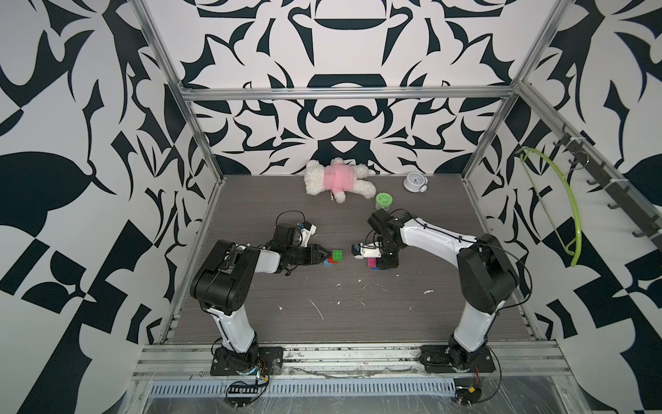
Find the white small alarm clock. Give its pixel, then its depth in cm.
(415, 182), 116.0 cm
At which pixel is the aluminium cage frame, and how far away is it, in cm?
(535, 376), 73.5 cm
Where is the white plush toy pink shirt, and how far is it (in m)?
(338, 178), 1.098 m
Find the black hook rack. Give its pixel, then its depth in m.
(607, 183), 0.609 m
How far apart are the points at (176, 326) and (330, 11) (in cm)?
106.8
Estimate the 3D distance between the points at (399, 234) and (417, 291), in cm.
32.9
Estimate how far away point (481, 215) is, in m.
1.153
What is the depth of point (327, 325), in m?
0.819
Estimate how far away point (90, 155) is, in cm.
60.7
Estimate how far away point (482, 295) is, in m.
0.487
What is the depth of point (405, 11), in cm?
76.9
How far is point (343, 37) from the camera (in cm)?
82.4
